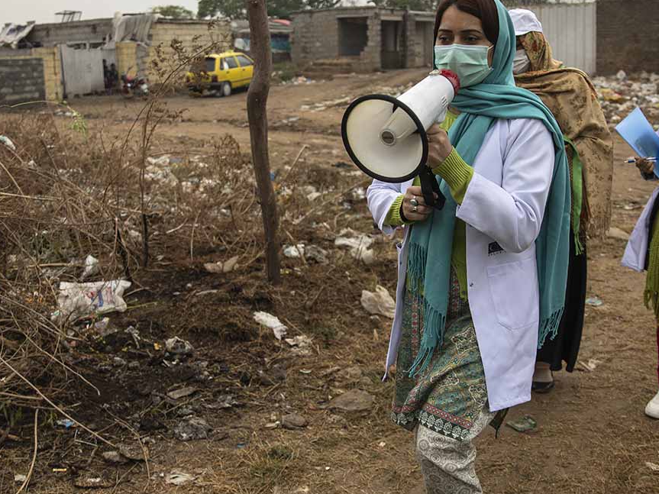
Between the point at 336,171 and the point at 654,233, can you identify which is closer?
the point at 654,233

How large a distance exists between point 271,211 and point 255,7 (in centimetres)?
123

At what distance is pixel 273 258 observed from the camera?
194 inches

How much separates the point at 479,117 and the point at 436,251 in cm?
39

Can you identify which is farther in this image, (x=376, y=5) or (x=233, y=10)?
(x=233, y=10)

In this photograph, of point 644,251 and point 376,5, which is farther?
point 376,5

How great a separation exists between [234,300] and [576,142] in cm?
228

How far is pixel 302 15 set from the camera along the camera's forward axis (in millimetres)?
27788

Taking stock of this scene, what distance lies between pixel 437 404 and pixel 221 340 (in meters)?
2.47

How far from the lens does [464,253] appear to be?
2114 millimetres

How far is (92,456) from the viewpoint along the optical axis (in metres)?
3.31

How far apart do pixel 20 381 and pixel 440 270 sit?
2294mm

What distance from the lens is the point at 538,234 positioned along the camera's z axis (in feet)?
6.94

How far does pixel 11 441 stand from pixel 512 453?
2.15 meters

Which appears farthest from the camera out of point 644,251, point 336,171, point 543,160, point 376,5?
point 376,5

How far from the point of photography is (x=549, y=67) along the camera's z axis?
3550 mm

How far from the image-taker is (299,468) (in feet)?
10.7

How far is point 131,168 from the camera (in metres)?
6.29

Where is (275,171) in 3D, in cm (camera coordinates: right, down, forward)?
(-54, -76, 769)

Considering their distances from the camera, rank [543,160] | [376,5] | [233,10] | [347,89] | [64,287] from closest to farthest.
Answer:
1. [543,160]
2. [64,287]
3. [347,89]
4. [376,5]
5. [233,10]

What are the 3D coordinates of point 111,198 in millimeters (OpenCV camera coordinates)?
(-1520, -344, 5454)

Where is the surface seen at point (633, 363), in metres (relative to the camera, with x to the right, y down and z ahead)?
(1.70, 0.65, 4.22)

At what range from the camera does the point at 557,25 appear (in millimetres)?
19345
